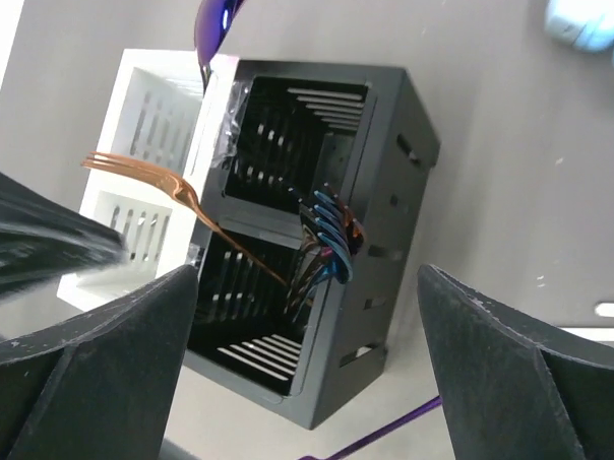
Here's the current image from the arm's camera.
**Which direction and how far sideways to align the fingertips with the copper fork at pixel [161, 178]? (in inches)**
3.1 inches left

**how much left or right till im lined up with the white slotted plastic caddy at pixel [161, 122]
(in inches)**
4.7 inches left

